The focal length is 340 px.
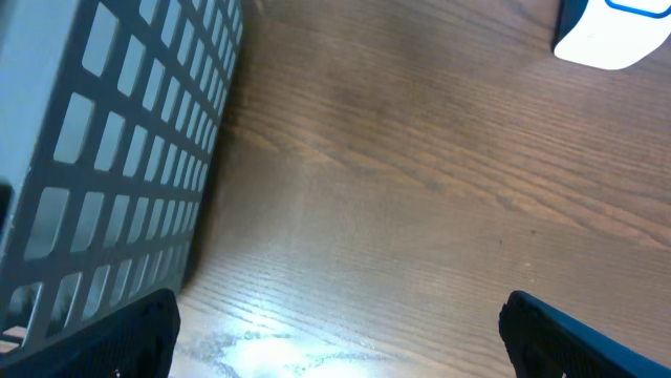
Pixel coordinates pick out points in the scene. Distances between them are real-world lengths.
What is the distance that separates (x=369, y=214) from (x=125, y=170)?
0.246 m

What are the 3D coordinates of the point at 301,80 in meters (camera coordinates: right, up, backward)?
(-0.040, 0.121, -0.378)

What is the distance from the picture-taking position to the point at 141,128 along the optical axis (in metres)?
0.177

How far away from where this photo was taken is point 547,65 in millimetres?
390

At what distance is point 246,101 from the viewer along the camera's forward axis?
1.226ft

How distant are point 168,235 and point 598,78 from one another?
1.580 feet

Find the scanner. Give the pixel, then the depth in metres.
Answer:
(619, 32), 0.343 metres

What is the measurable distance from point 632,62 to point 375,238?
0.346m

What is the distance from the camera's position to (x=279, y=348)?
35.4cm

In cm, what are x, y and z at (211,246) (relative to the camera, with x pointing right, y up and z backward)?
(-13.4, -6.0, -36.0)

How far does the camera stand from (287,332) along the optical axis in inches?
13.99

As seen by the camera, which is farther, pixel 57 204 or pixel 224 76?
pixel 224 76

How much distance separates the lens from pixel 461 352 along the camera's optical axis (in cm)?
36.0

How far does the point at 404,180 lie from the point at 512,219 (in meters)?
0.127

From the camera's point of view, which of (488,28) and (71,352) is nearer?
(71,352)

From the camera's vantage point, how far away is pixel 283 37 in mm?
381

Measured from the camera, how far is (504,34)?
392 millimetres
